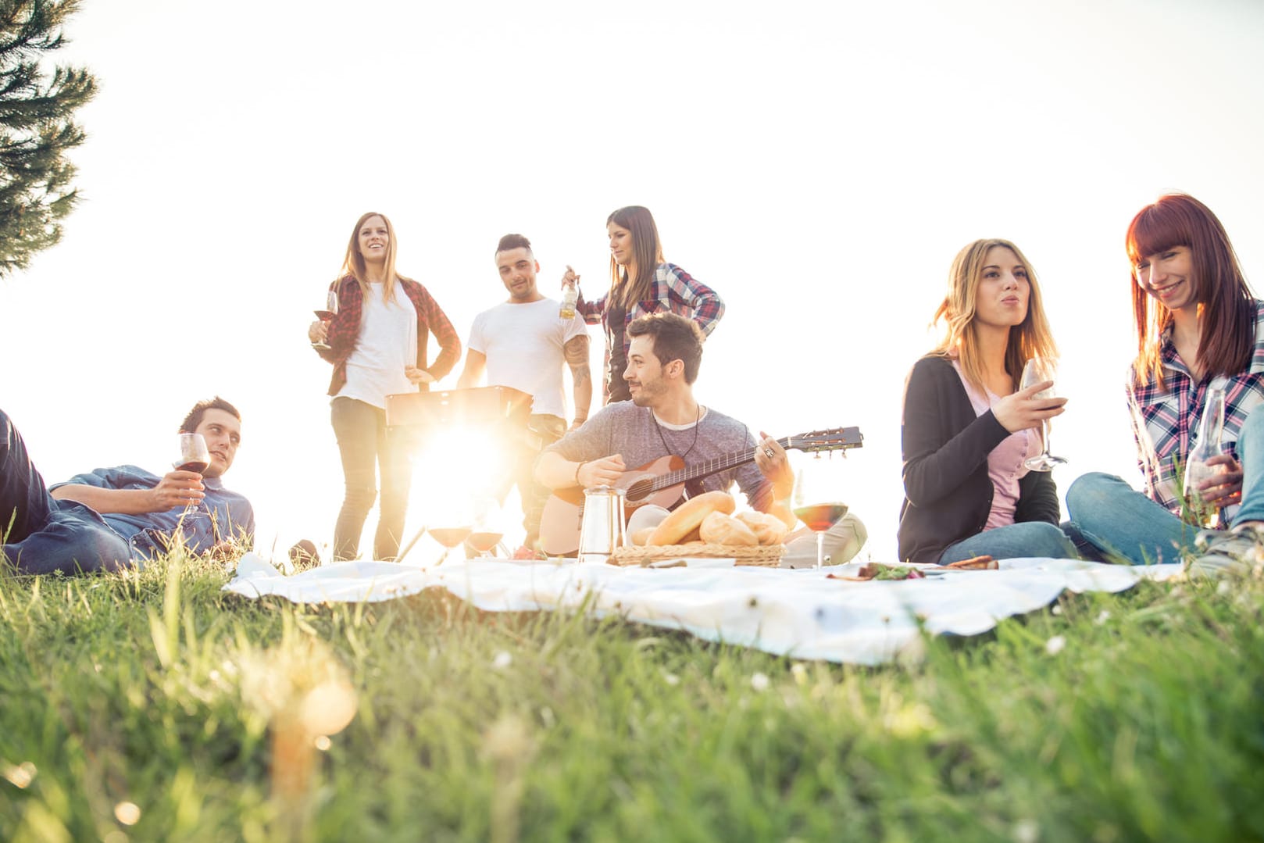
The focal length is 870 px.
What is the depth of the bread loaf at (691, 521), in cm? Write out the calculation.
Edges: (647, 545), (733, 497)
Actual size ≈ 38.3 cm
Size in the image = √((733 - 647)² + (545 - 497)²) = 98 px
Depth = focal length · actual size / size in the image = 870 · 38.3 / 98 = 340.0 cm
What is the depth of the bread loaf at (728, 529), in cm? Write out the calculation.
Edges: (698, 532), (757, 538)
Actual size ≈ 21.7 cm
Size in the image = √((757 - 698)² + (538 - 532)²) = 59 px
Depth = focal length · actual size / size in the image = 870 · 21.7 / 59 = 320.0 cm
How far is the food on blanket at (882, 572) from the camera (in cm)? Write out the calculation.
Edges: (826, 574), (924, 572)
Actual size ≈ 27.8 cm
Size in the image = √((924 - 826)² + (574 - 572)²) = 98 px
Depth = focal length · actual size / size in the image = 870 · 27.8 / 98 = 246.8 cm
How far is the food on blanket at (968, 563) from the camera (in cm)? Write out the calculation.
Edges: (945, 565), (998, 563)
Actual size ≈ 16.5 cm
Size in the image = √((998 - 945)² + (565 - 563)²) = 53 px
Depth = focal length · actual size / size in the image = 870 · 16.5 / 53 = 270.8 cm
